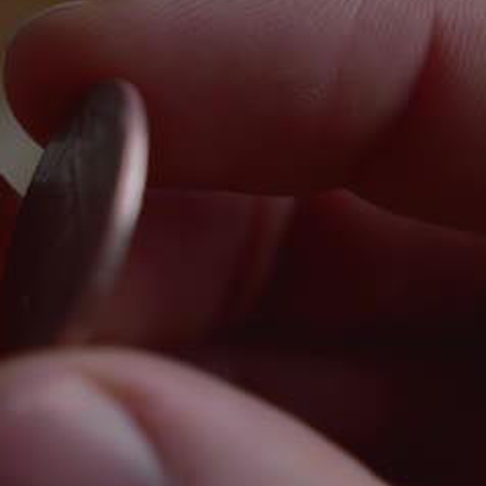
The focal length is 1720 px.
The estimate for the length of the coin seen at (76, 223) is 22 millimeters.
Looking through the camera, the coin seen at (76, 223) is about 133 millimeters away.
